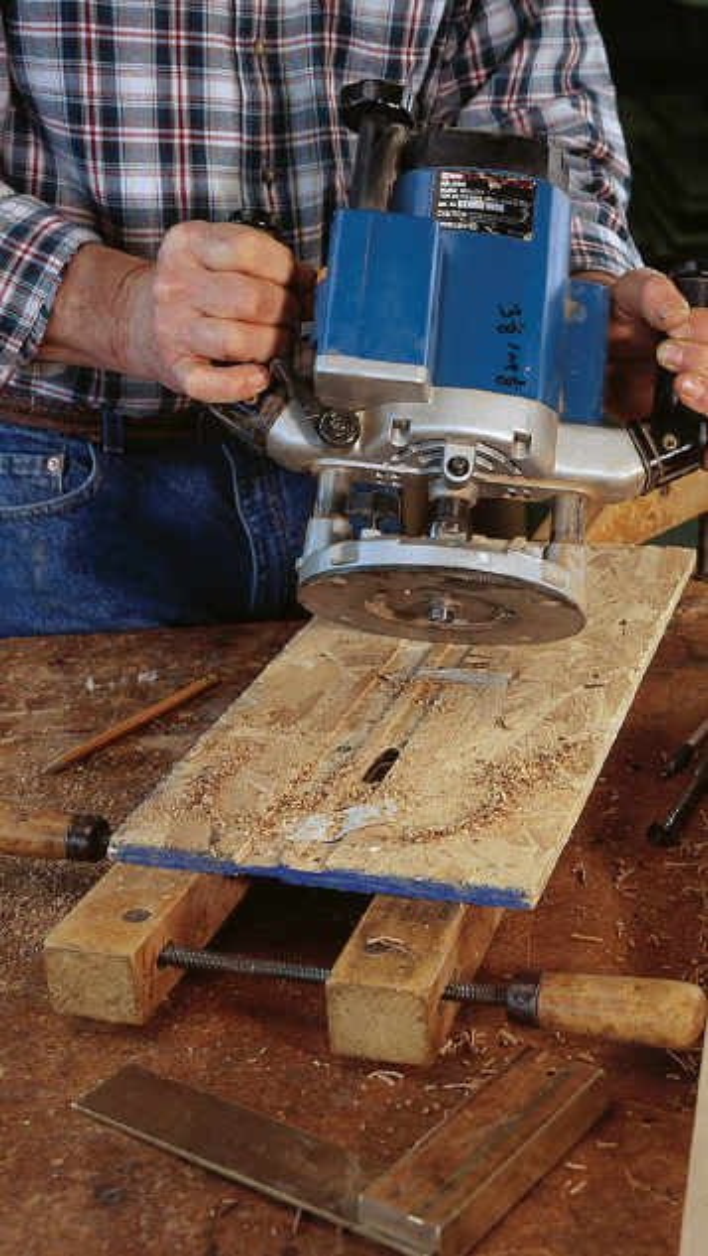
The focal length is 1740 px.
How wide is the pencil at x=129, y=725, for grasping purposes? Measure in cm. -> 0.7 centimetres
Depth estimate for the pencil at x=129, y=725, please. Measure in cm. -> 110.7 centimetres
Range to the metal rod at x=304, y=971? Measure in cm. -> 83.3 centimetres
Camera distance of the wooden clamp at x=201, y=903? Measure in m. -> 0.883 metres
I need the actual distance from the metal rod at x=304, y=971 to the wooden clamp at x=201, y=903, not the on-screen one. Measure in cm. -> 7.7 centimetres
